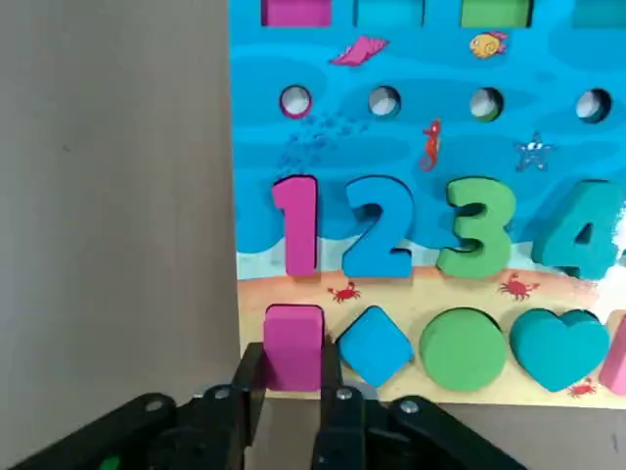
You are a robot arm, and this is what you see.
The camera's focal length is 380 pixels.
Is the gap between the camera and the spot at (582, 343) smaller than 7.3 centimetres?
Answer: No
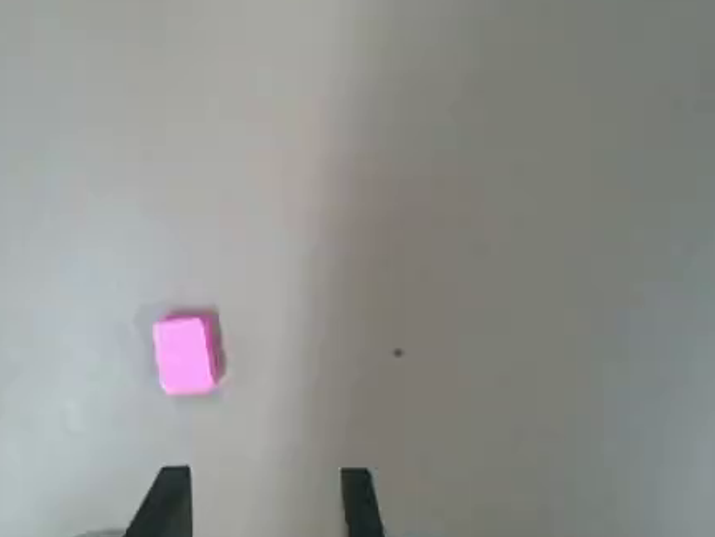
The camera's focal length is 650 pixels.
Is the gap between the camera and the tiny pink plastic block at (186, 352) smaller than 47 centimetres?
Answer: Yes
